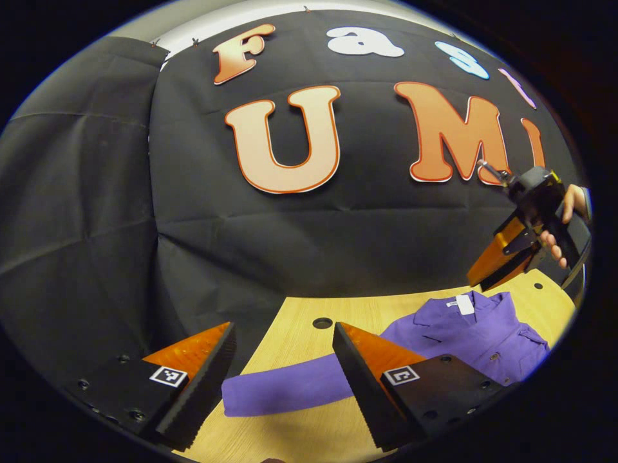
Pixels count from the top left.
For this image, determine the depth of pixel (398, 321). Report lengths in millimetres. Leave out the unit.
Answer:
502
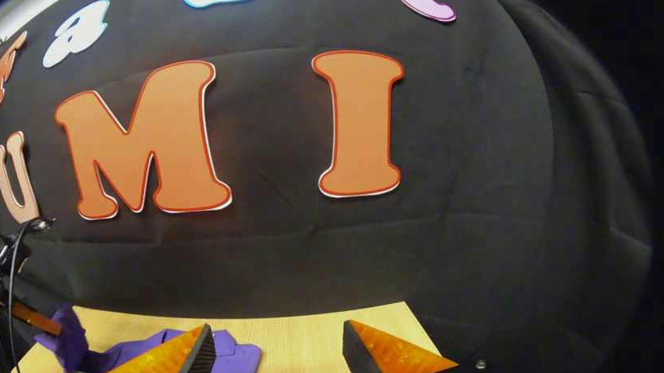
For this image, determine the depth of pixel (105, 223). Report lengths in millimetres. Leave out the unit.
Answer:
375
